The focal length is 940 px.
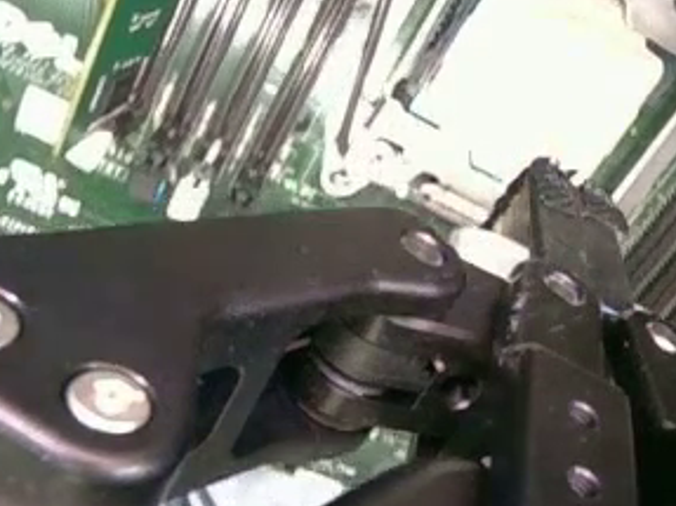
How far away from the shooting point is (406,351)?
0.11 meters

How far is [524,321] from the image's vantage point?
0.11m

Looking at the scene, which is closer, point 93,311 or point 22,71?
point 93,311

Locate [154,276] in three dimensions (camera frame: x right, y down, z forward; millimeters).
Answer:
(-16, 2, 88)

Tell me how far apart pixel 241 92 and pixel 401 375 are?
0.12 metres

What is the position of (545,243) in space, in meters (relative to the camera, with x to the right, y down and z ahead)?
(0.030, -0.001, 0.132)

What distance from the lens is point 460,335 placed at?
0.11 m

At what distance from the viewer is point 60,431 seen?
0.222 feet

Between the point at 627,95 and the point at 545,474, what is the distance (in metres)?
0.14

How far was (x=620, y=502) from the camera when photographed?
79mm

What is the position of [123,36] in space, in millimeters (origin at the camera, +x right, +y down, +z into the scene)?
(-41, -43, 194)

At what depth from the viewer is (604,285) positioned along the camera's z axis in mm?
131

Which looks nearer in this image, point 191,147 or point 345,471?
point 191,147

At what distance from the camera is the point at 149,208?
24.4cm

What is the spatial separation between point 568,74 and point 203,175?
0.09 meters

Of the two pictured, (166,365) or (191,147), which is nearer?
(166,365)

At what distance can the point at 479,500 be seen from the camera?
3.17 inches

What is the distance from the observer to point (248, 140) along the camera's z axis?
226 mm

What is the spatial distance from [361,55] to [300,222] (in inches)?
4.43

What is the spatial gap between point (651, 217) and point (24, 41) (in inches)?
5.95

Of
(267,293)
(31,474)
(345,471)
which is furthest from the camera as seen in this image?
(345,471)

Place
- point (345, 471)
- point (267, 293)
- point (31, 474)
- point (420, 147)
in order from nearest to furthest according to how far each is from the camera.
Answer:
point (31, 474) < point (267, 293) < point (420, 147) < point (345, 471)
